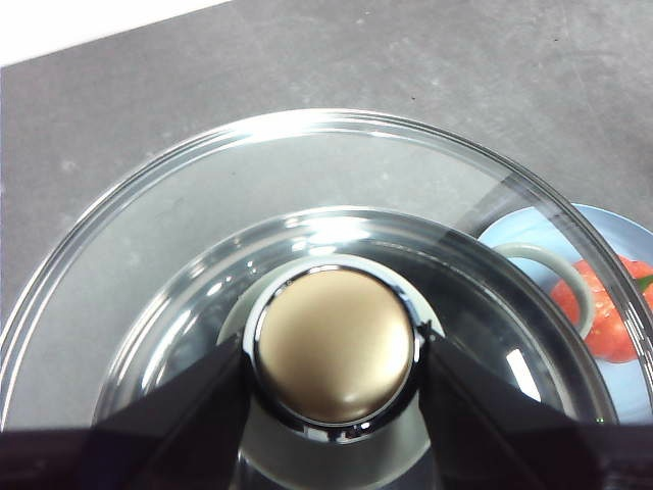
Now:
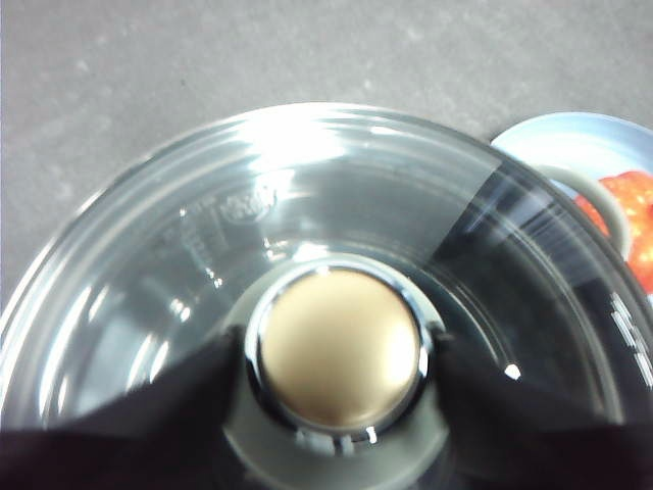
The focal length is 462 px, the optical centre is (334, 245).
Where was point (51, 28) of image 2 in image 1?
[128, 126]
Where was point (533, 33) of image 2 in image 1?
[526, 134]
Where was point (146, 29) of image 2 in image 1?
[205, 129]
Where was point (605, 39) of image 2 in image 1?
[590, 139]
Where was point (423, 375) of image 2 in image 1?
moved
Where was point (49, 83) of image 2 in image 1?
[124, 171]
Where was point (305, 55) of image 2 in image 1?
[334, 151]
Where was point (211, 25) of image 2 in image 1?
hidden
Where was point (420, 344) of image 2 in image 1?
moved
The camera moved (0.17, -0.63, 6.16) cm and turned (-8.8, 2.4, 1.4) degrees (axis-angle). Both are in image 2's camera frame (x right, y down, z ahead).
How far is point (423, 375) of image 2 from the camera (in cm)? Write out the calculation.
Match in image 1: it moved, so can't triangulate
Estimated depth ≈ 11.2 cm
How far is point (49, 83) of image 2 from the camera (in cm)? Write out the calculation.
Match in image 1: (124, 171)
Lens distortion: small
With the camera's turn undone = (124, 171) rotated by (8.8, -2.4, -1.4) degrees = (89, 99)
Parallax in x = 89 - 49 = 40 px
Pixels from centre = 89 - 334 = -245 px
Depth = (focal length · move right - pixels from centre · move ahead) / parallax = (462 · 0.17 - (-245) · 6.16) / 40 = (78.54 - (-1509.2)) / 40 = 1587.74 / 40 = 39.7 cm
